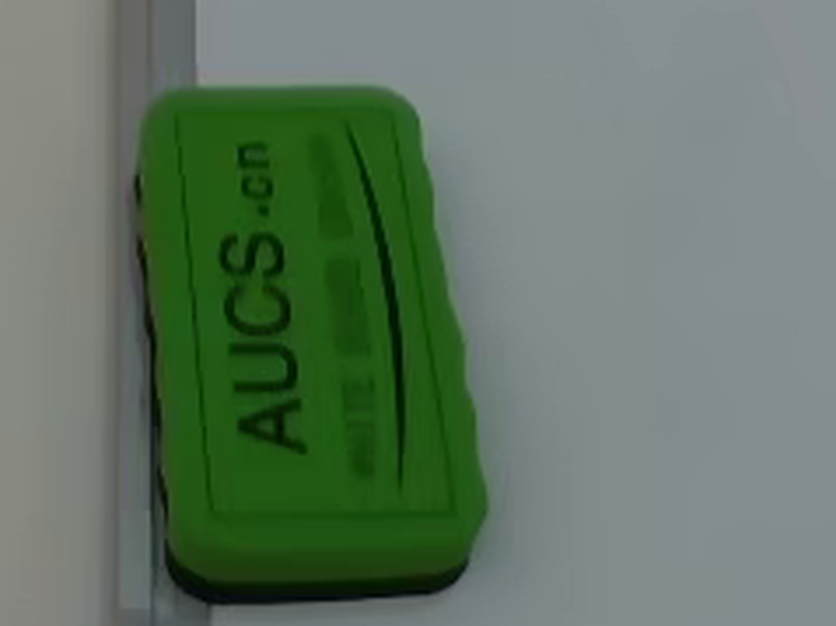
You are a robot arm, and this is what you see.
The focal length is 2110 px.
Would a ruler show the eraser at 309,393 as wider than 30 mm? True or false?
True.
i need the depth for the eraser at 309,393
38.4 cm.
